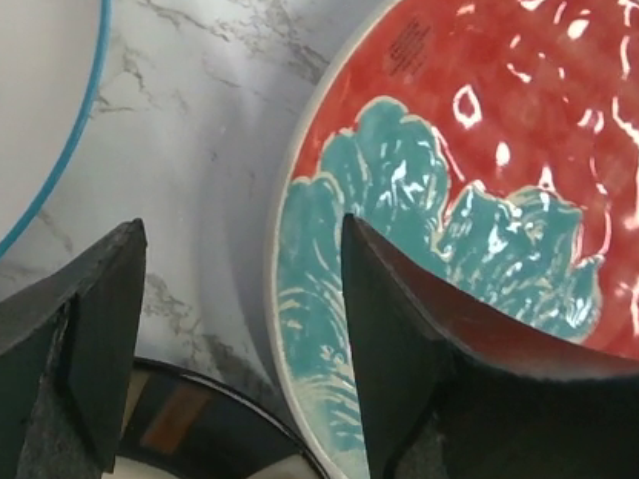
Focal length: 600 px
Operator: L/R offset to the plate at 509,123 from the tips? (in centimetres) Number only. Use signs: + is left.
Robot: -10.3
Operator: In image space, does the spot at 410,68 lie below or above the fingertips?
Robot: above
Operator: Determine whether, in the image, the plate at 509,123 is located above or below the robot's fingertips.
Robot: above
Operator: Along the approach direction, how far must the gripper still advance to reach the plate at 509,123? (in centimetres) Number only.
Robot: 7.6
